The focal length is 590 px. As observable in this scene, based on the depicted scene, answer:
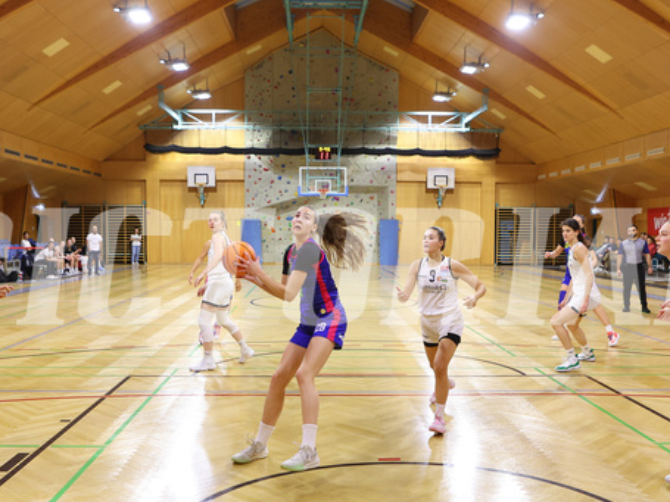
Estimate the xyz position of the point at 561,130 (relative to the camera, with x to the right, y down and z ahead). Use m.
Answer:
(8.29, -4.40, 21.92)

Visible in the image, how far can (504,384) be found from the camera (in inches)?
254

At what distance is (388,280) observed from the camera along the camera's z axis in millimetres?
19515

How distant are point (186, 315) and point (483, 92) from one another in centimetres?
1527

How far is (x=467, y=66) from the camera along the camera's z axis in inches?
722

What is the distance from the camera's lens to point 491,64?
64.2ft

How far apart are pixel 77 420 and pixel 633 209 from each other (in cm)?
2320

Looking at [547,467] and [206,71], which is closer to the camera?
[547,467]

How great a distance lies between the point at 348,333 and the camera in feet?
31.8

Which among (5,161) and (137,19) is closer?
(137,19)

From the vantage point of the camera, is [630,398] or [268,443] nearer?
[268,443]

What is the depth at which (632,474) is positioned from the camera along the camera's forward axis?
13.1 ft

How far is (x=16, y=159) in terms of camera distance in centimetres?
1841

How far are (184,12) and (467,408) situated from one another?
14766 millimetres

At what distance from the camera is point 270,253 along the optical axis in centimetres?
2606

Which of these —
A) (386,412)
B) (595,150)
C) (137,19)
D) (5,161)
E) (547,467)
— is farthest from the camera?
(595,150)

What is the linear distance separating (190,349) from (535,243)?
22.3 meters

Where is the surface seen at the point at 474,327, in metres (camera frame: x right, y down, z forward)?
(2.45, 1.35, 10.36)

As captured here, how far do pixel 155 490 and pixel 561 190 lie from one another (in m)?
25.9

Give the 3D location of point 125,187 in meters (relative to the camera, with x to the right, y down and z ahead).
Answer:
(-9.11, -2.74, 25.91)

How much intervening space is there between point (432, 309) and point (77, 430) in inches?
122

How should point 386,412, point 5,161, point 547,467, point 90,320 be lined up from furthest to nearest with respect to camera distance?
point 5,161
point 90,320
point 386,412
point 547,467

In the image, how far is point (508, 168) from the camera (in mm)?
27050
